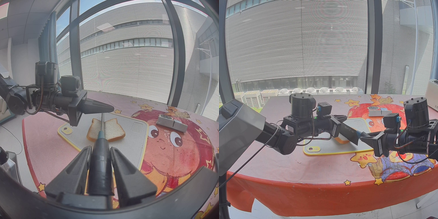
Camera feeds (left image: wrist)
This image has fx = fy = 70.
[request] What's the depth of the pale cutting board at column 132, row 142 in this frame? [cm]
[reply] I'd say 17.5 cm.
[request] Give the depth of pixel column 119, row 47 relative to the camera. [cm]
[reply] The depth is 73.0 cm.
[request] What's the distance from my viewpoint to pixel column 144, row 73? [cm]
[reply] Maybe 74.3 cm.
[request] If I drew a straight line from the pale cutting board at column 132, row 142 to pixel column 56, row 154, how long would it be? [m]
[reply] About 0.189 m apart.
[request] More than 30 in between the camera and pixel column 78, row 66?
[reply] Yep.
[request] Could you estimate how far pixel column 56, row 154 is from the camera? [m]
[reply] I'd estimate 0.132 m.
